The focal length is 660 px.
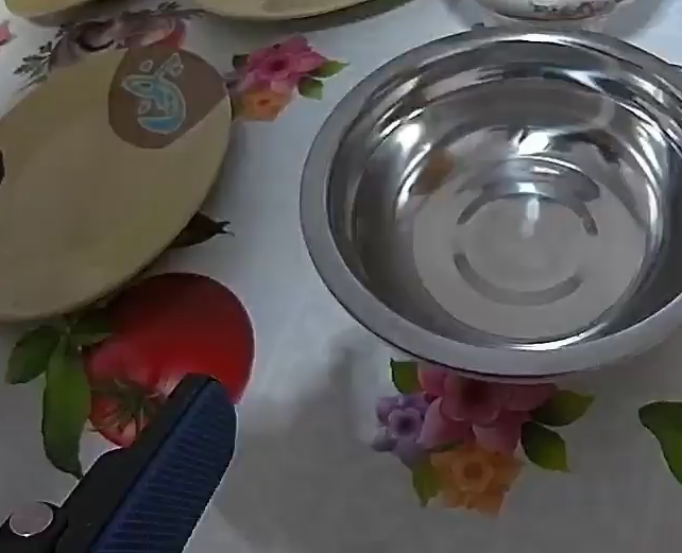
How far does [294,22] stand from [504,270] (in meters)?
0.174

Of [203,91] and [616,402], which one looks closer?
[616,402]

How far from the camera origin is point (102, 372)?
0.219 metres

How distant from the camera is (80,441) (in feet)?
0.676

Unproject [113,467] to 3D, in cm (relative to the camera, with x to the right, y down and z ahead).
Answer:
(-3.5, 2.8, 9.0)

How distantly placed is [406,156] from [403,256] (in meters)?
0.034

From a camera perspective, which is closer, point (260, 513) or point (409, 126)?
point (260, 513)

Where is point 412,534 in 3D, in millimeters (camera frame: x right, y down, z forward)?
(16, 70, 167)

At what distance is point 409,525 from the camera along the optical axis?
0.168 meters

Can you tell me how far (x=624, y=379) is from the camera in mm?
174

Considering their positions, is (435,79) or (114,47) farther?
(114,47)

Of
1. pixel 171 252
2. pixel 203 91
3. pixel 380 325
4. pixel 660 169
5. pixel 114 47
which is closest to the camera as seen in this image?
pixel 380 325

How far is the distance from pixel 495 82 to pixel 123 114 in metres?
0.173

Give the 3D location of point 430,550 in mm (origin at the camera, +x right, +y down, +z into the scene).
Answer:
(20, 74, 163)

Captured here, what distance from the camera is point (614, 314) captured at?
0.182 meters

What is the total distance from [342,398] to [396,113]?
0.093m

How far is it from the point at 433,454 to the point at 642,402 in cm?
6.1

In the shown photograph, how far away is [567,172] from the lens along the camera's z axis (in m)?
0.213

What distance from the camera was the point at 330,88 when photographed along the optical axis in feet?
0.882

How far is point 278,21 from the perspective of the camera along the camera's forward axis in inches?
12.02

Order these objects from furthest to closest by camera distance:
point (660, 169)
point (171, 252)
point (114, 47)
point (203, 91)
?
point (114, 47) > point (203, 91) > point (171, 252) > point (660, 169)

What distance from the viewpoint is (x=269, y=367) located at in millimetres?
205

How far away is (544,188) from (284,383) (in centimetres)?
10.9
